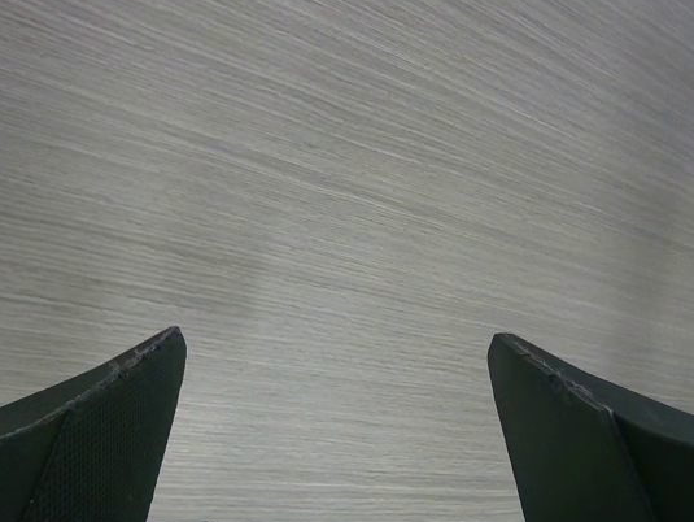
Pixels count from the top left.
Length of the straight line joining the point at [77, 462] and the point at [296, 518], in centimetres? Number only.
28.0
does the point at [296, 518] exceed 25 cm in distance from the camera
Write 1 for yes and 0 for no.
1
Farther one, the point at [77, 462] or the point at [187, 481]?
point at [187, 481]
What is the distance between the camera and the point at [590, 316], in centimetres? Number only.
44.4
